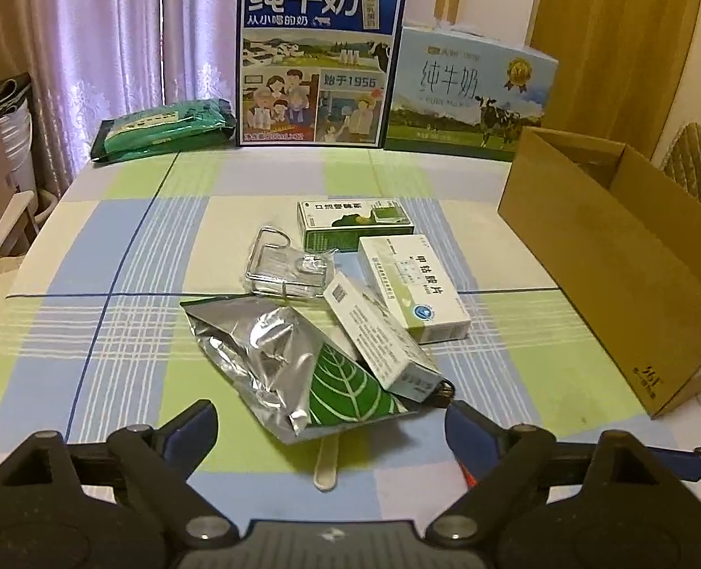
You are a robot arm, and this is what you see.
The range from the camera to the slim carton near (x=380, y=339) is 29 centimetres.
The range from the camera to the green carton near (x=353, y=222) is 43 centimetres.
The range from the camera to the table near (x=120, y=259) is 39 centimetres.
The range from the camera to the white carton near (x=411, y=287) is 37 centimetres.
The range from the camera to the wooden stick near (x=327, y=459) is 26 centimetres.
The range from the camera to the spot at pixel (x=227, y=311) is 31 centimetres.
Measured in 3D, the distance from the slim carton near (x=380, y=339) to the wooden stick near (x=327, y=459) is 9 centimetres.
